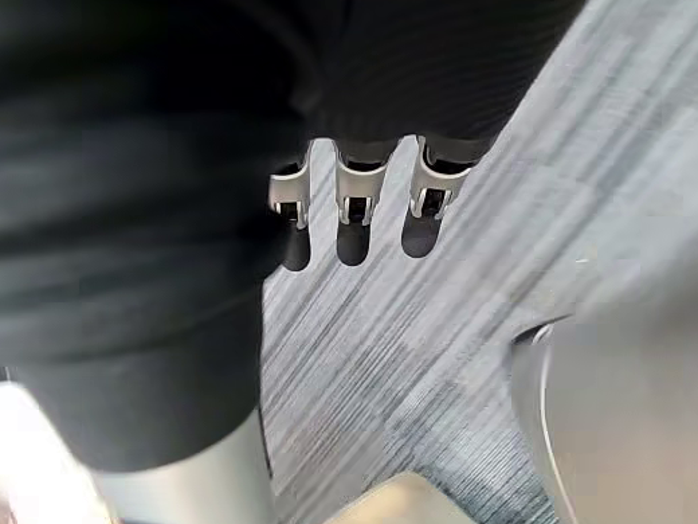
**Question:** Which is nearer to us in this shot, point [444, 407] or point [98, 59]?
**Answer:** point [98, 59]

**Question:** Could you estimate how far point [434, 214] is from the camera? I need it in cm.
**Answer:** 16.8

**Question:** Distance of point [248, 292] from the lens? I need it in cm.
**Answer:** 6.2

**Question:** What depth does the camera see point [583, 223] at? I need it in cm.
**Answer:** 52.3

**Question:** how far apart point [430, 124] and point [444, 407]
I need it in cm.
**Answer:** 53.5

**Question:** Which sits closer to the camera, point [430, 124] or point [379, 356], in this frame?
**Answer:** point [430, 124]

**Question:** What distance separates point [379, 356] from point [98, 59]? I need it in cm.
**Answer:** 60.4

